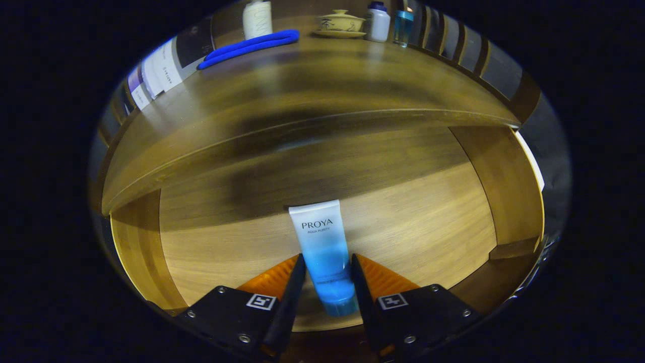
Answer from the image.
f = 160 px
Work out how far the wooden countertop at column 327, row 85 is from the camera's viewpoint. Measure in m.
0.212
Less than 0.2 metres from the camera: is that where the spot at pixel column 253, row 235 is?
yes
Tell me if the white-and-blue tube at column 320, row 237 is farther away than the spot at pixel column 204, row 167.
no
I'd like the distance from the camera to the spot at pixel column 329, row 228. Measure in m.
0.132
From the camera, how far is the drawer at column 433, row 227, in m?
0.151
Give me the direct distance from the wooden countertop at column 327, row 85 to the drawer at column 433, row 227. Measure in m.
0.268
